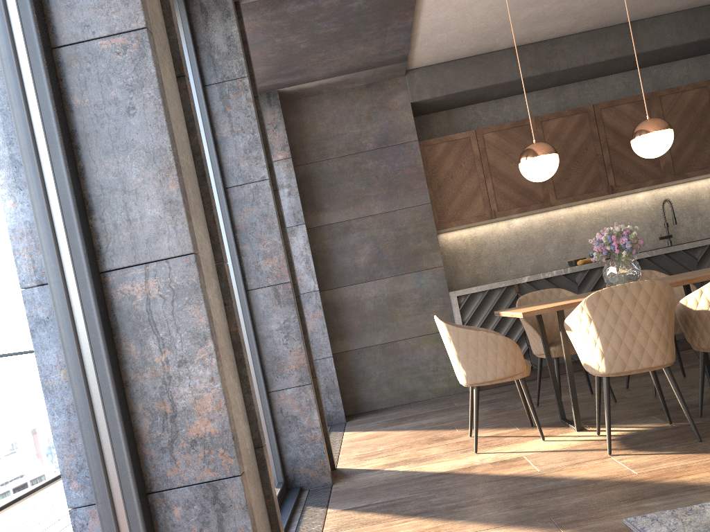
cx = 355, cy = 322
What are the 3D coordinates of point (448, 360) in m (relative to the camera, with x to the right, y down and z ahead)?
(0.88, 0.36, 5.75)

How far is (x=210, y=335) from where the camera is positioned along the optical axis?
1.62 metres

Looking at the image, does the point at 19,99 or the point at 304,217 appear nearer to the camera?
the point at 19,99

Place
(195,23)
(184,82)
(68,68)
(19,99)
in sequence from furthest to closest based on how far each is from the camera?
(195,23)
(184,82)
(68,68)
(19,99)

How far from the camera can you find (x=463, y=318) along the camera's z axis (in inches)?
223

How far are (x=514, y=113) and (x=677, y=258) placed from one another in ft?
6.89

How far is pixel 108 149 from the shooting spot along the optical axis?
161cm

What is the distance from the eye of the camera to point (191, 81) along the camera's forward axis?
134 inches

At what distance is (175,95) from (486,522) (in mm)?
1987

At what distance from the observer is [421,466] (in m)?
3.56

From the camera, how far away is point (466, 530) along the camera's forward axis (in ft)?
8.18

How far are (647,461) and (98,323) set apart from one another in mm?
2489

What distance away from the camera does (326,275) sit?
5.76 meters

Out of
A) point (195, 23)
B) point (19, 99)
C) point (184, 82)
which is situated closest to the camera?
point (19, 99)

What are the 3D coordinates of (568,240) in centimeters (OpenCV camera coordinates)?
(216, -83, 617)

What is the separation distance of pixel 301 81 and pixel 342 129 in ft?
1.98

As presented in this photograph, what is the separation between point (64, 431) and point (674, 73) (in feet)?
21.9

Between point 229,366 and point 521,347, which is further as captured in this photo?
point 521,347

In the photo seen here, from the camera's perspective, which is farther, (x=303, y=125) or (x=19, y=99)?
(x=303, y=125)

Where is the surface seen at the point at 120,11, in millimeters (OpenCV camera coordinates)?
(-613, -812, 1600)

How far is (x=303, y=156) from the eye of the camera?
574 centimetres

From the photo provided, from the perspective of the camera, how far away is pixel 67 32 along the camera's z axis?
1606 millimetres

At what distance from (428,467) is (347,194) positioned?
9.99 ft
